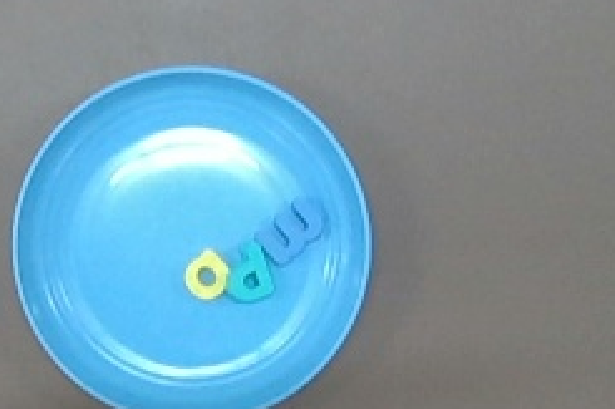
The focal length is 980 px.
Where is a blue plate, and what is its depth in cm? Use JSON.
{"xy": [121, 194], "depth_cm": 55.2}
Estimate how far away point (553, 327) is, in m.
0.571
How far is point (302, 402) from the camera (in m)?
0.576
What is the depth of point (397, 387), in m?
0.575
